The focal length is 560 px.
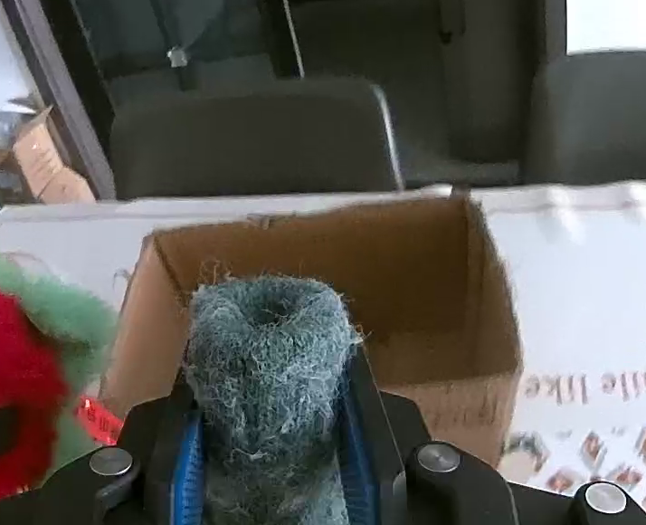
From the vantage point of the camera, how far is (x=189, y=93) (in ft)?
2.153

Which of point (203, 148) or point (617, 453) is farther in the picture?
point (203, 148)

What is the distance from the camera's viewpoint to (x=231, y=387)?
0.093 m

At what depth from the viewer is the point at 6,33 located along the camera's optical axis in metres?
1.434

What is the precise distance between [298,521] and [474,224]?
28.3 centimetres

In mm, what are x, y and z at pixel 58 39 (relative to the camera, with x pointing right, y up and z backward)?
(-838, 703, -1530)

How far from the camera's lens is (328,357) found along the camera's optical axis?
96mm

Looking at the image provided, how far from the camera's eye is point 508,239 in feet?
1.769

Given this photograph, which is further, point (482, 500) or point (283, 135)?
point (283, 135)

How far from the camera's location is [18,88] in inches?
62.08

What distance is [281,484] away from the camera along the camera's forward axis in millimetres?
99

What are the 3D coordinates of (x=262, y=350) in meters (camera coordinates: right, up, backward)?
(-0.010, -0.015, -0.093)

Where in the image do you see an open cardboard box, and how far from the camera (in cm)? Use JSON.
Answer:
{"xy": [407, 293], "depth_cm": 42.6}

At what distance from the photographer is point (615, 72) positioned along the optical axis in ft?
1.851

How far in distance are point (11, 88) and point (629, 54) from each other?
1.765 metres

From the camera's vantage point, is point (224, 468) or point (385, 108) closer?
point (224, 468)

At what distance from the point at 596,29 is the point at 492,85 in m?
0.451

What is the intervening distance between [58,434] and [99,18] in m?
1.685
